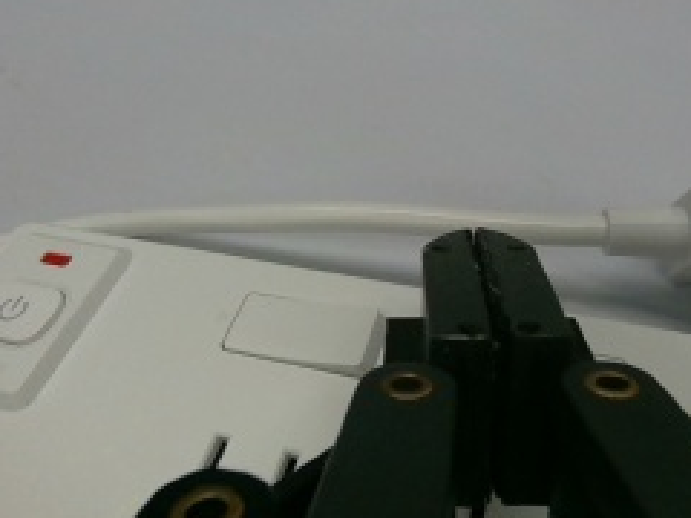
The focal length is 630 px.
Relative to the camera, the strip at [168, 375] sits at a depth of 11.8 centimeters.
Depth comparison of pixel [179, 346] and pixel [283, 90]: the farther is pixel [283, 90].
Straight-line distance, the power button at [18, 312] to the strip at [168, 375]: 3.5 centimeters.
Pixel [286, 343] sits deeper in the scene than pixel [499, 461], by 4.1 centimeters.
From where the picture was taken, the power button at [18, 312] is about 13.0 centimeters away.
